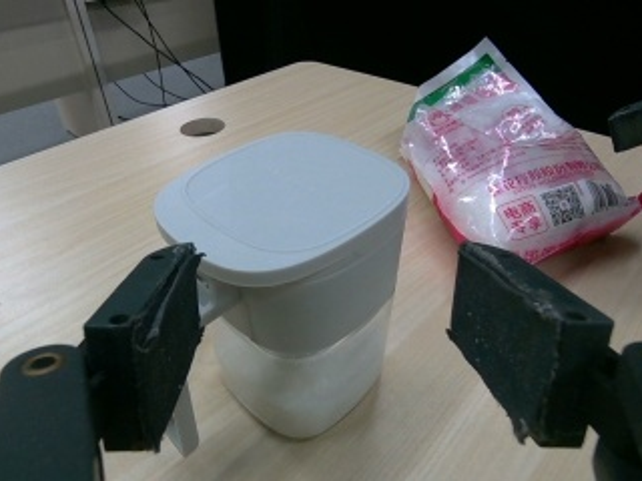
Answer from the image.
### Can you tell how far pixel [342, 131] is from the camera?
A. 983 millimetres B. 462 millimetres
B

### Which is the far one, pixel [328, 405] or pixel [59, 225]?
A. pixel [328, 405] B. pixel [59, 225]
B

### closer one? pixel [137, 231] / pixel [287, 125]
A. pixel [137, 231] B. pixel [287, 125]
A

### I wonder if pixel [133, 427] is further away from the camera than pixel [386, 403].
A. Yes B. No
B

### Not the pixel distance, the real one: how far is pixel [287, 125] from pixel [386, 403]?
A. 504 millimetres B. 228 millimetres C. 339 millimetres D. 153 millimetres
C

